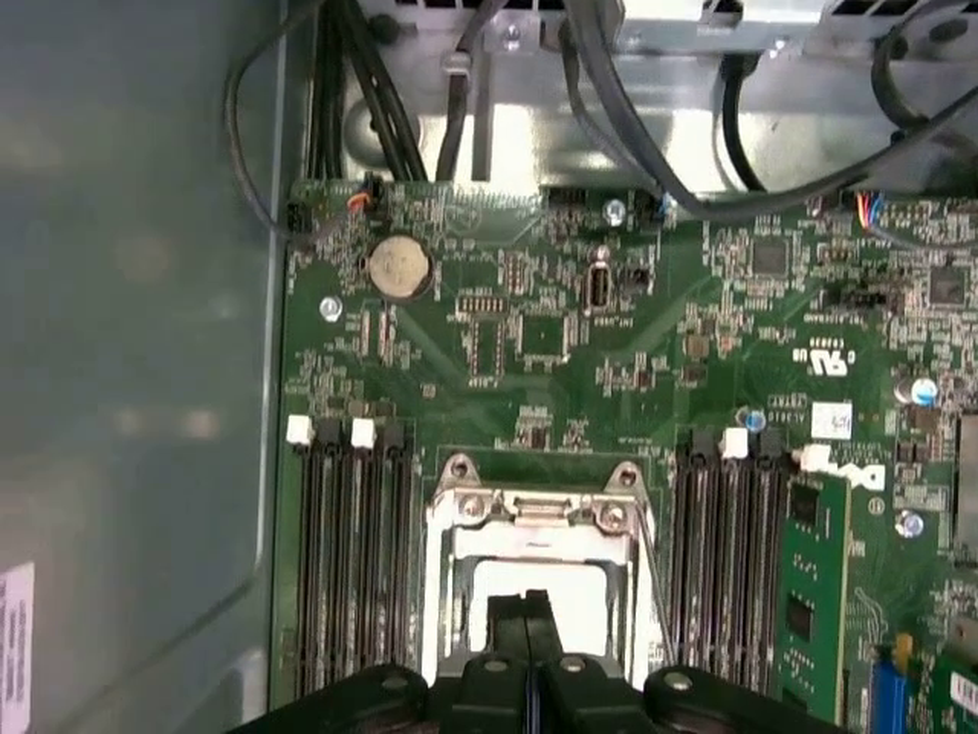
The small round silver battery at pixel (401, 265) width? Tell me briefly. Something like 0.021 m.
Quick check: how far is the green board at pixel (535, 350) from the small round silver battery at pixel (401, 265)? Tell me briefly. Around 0.053 m.
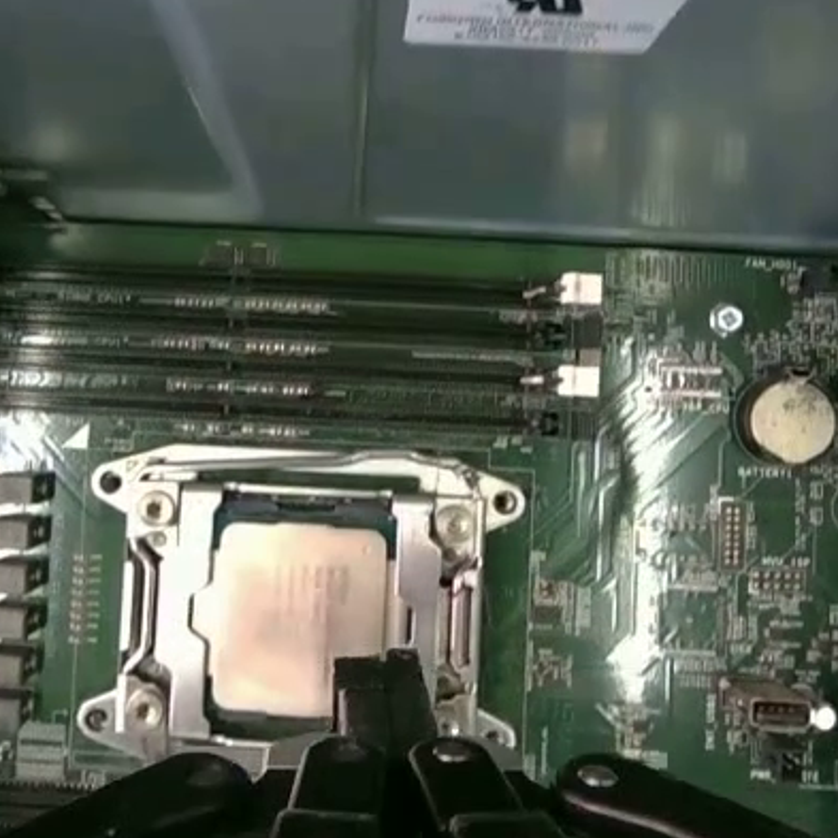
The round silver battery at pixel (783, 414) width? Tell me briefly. Something like 0.023 m.
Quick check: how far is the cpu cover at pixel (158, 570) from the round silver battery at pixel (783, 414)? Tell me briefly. Around 0.150 m.
